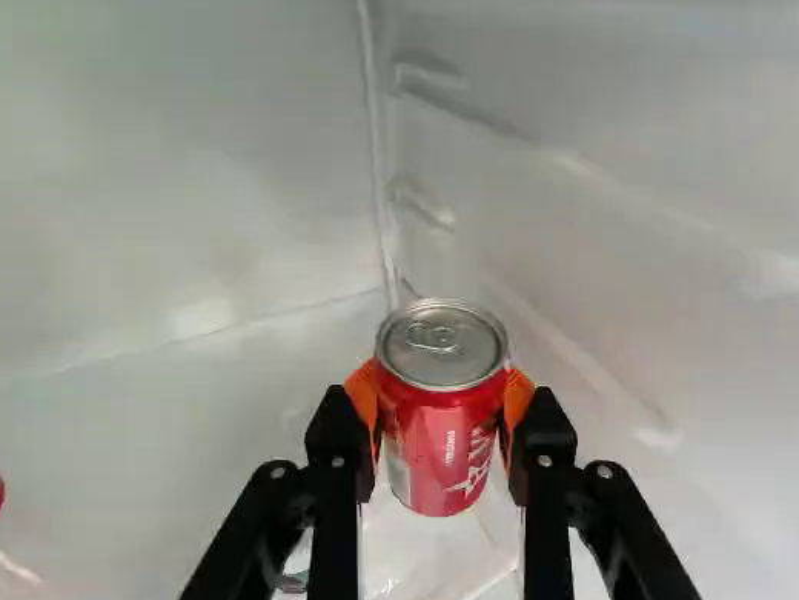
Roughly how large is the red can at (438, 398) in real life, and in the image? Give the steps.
Actual span ≈ 10.5 cm
Edges: (431, 514), (445, 299)
Span in pixels = √((445 − 431)² + (514 − 299)²) = 215 px
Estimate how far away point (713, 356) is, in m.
0.130
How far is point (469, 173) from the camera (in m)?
0.221
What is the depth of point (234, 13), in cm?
22.6
